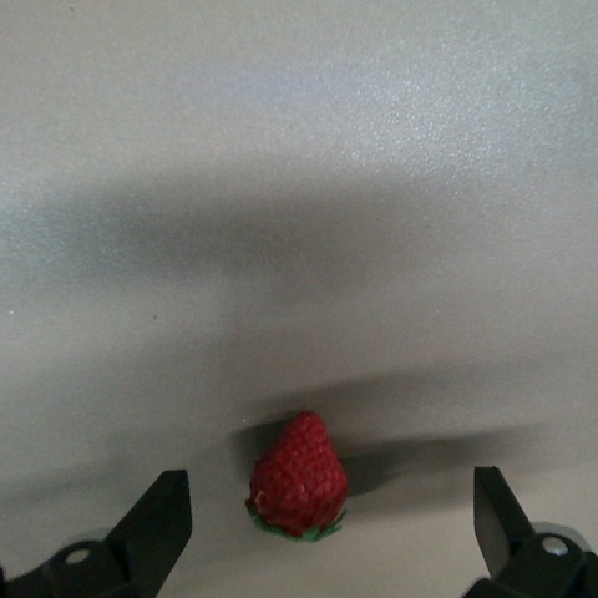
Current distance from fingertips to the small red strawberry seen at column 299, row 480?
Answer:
Something like 0.9 inches.
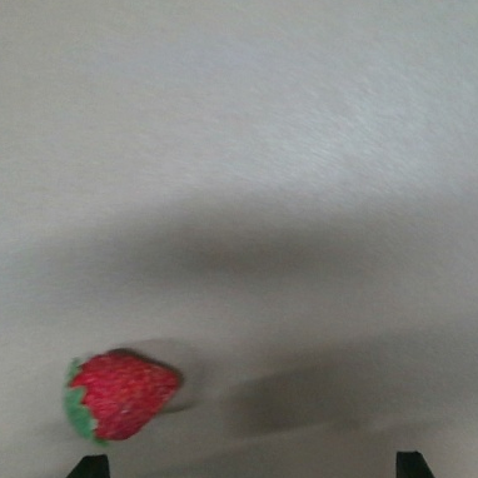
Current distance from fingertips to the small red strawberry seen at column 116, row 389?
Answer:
Something like 2.0 inches.
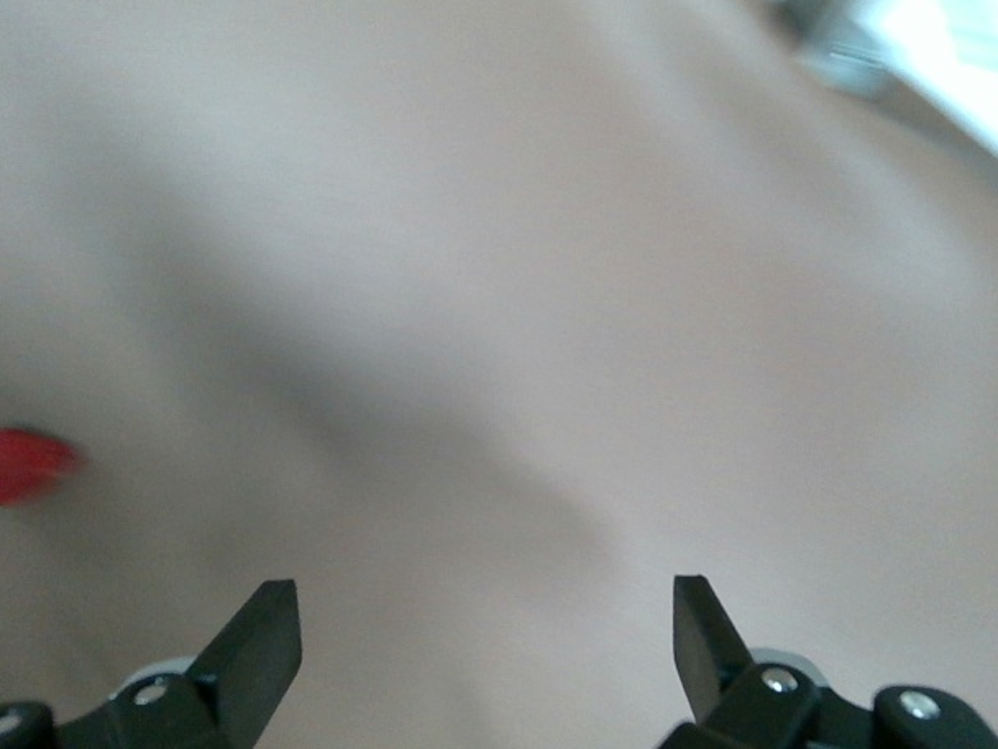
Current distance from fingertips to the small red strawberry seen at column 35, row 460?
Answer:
Something like 7.5 inches.
